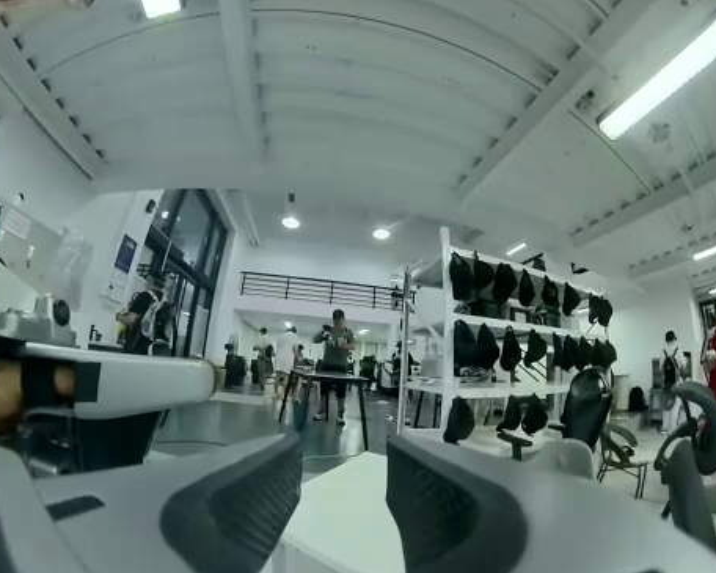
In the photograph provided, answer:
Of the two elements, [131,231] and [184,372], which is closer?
[184,372]

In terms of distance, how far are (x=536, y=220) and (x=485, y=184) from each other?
1299mm

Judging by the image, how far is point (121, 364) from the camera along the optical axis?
7.3 centimetres

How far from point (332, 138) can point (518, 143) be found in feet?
4.86

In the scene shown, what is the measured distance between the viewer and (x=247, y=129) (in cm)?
152.7

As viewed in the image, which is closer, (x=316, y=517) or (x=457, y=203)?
(x=316, y=517)

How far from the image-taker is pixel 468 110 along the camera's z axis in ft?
5.01

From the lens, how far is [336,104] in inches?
61.93

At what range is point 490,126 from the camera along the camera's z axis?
5.308 ft

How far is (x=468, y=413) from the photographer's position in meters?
1.09

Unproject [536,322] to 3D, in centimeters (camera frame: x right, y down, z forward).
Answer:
(144.2, 25.6, 167.4)

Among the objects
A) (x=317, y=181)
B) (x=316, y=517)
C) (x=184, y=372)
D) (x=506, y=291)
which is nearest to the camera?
(x=184, y=372)

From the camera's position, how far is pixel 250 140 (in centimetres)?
163.2

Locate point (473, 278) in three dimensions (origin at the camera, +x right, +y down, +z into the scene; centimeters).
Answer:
(68.5, -5.6, 135.4)

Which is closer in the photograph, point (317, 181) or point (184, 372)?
point (184, 372)

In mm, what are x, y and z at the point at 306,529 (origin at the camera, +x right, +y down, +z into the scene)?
(-107, 551, 369)

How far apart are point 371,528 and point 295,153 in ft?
8.22

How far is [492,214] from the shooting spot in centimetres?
254.2

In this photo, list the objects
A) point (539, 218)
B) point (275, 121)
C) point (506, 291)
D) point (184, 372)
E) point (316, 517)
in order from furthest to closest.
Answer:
point (539, 218)
point (275, 121)
point (506, 291)
point (316, 517)
point (184, 372)

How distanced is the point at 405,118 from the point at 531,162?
4.050ft

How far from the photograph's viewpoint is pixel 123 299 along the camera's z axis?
2257 millimetres

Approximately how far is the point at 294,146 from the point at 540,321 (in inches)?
100.54

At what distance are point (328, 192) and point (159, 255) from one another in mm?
3584
